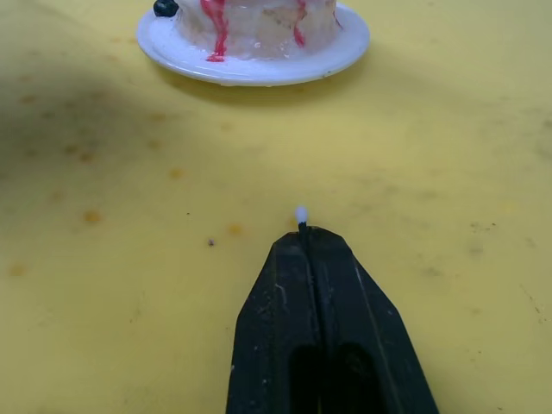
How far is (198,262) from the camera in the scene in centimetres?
9.7

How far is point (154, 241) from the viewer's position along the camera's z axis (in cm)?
10.1

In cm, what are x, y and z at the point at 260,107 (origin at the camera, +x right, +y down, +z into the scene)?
(-0.8, -4.2, 14.8)

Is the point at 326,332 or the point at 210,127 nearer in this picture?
the point at 326,332

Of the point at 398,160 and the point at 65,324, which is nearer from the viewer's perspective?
the point at 65,324

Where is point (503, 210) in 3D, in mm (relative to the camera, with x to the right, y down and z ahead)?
(77, 2, 115)

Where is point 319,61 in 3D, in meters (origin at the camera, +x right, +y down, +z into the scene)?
(0.018, -0.064, 0.152)

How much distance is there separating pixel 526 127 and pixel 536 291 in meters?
0.087

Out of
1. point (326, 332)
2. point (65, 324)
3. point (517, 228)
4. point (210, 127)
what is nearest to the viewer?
point (326, 332)

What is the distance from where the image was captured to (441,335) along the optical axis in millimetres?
86

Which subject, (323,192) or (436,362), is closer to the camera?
(436,362)

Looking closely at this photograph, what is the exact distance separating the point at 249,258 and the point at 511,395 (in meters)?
0.072

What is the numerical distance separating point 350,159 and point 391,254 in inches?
1.66

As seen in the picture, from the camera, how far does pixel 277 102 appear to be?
15.1 cm

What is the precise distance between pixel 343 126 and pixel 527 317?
91mm

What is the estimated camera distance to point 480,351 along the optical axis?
8.4 centimetres

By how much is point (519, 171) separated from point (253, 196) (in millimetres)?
102

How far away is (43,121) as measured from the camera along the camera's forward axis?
5.27 inches

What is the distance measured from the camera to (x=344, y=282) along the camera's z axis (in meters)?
0.071

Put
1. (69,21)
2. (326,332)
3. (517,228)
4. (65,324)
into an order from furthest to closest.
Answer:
(69,21) > (517,228) > (65,324) > (326,332)

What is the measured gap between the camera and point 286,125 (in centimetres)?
14.0

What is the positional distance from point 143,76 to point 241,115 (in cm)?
5.8

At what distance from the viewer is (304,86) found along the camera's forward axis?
0.160 m
